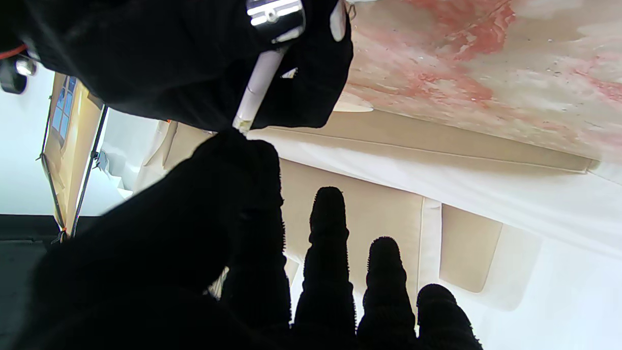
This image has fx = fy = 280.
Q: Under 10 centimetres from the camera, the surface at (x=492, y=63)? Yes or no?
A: no
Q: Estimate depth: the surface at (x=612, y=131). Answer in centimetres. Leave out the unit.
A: 27.8
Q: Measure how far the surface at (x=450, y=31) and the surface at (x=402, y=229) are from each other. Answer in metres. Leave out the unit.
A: 0.370
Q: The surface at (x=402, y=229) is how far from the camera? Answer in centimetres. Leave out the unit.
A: 51.0
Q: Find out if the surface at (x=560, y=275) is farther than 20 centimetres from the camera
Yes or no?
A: yes
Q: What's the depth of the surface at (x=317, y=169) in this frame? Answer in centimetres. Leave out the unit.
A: 65.9
